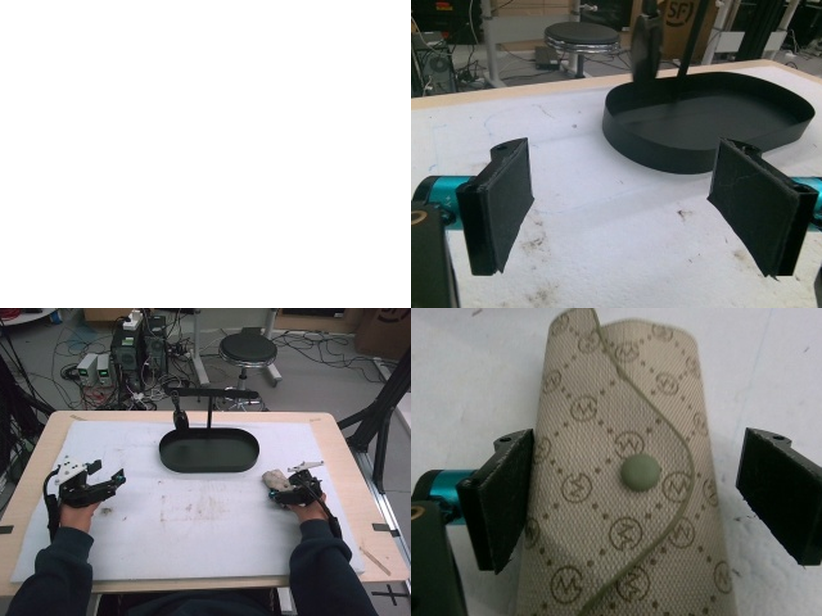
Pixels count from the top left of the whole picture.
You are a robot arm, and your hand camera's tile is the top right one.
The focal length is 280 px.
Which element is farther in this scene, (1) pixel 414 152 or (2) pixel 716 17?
(2) pixel 716 17

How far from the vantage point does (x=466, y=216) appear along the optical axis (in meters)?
0.07

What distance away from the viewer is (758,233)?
0.09 meters

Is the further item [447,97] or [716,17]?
[716,17]

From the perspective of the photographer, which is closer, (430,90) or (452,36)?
(430,90)

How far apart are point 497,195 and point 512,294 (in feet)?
0.39

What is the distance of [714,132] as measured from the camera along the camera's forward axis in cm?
35.0

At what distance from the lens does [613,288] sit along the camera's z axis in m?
0.17

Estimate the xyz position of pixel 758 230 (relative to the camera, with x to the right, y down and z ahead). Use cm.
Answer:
(4.2, 2.3, 8.6)

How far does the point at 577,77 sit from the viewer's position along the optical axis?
4.155ft

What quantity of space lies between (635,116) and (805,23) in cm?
405.2

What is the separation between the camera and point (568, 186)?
9.49 inches

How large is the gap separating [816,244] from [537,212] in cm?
22.1

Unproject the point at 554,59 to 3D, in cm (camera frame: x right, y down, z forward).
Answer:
(-48.1, -72.5, 211.2)

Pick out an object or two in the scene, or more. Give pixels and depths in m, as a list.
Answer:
- tray (711, 121): 0.374 m

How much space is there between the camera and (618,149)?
0.951 feet

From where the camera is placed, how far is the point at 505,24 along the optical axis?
1.55 meters

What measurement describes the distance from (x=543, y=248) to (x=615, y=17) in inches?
110.01
